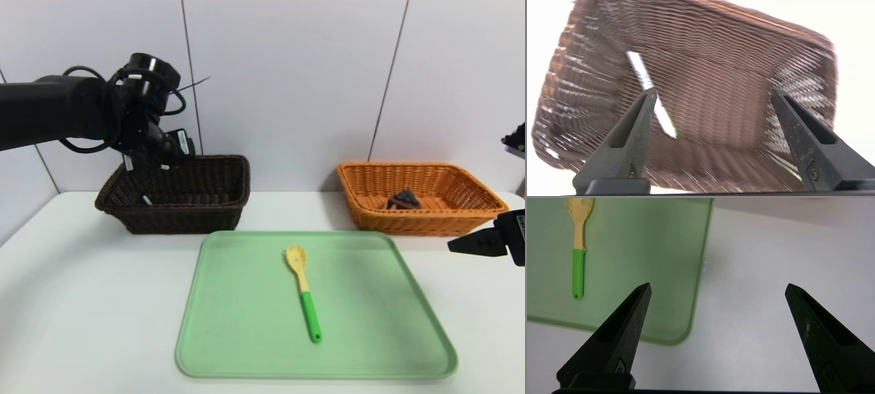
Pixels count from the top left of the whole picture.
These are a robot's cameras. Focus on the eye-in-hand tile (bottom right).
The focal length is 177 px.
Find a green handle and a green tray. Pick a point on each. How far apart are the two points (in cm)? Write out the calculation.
Green handle: pixel (578, 255), depth ≈ 26.3 cm
Green tray: pixel (649, 252), depth ≈ 27.6 cm
Offset across the image ≈ 10.4 cm
Depth offset = 27.6 − 26.3 = 1.3 cm
Straight-line distance = √(offset across the image² + depth offset²) = √(10.4² + 1.3²) = 10.5 cm
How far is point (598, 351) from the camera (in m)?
0.07
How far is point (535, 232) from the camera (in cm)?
27.4
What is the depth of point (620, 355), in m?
0.07
